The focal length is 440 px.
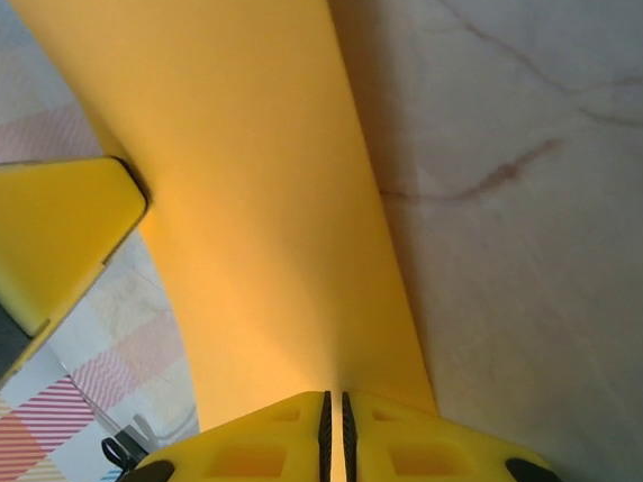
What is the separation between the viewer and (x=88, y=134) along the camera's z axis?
4.75 inches

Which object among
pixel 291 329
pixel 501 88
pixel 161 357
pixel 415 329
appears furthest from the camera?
pixel 161 357

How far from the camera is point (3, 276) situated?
8.7 cm

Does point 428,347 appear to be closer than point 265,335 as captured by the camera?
Yes

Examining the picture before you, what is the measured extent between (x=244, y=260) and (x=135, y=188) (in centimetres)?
3.9

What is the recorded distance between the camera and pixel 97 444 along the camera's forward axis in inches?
26.66

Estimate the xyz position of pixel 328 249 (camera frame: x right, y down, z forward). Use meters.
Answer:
(0.001, 0.001, 0.071)

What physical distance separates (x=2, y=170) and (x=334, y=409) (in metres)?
0.085

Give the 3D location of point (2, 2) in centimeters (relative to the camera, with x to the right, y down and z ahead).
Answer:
(-8.2, -6.2, 11.6)

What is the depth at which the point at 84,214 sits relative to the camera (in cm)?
10.0

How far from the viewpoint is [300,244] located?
76mm

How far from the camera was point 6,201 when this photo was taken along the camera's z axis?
89 mm

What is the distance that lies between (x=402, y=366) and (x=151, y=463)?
4.1 cm

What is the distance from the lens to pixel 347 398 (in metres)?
0.086

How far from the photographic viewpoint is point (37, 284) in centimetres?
9.1

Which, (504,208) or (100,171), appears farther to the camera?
(100,171)

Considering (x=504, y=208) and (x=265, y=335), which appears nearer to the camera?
(x=504, y=208)

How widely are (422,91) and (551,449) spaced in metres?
0.052

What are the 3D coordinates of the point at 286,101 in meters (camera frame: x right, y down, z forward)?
(-0.005, -0.019, 0.062)

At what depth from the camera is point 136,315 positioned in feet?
0.607

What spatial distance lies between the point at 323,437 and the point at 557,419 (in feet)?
0.123

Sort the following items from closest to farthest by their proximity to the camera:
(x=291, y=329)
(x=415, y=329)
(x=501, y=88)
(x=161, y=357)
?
(x=501, y=88), (x=415, y=329), (x=291, y=329), (x=161, y=357)

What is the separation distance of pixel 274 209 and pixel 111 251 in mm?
51
